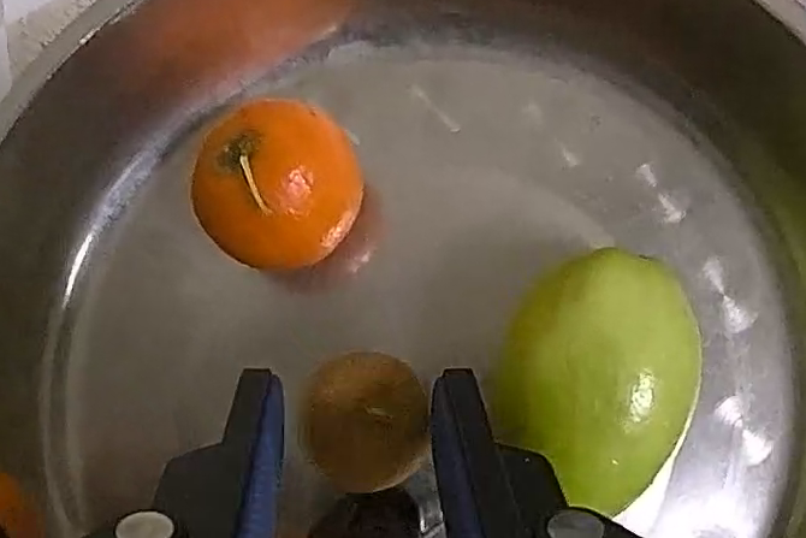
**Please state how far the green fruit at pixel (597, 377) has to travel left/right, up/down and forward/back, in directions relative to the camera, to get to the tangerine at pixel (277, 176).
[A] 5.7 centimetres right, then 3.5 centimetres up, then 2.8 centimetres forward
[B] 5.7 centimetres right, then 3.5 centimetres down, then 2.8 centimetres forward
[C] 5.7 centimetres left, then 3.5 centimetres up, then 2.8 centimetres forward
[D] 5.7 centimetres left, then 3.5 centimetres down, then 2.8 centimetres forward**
C

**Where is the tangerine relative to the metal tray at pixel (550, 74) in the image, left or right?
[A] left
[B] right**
A

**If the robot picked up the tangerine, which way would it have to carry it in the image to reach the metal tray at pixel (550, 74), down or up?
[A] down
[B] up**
B

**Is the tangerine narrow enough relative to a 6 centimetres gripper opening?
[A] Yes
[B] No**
A

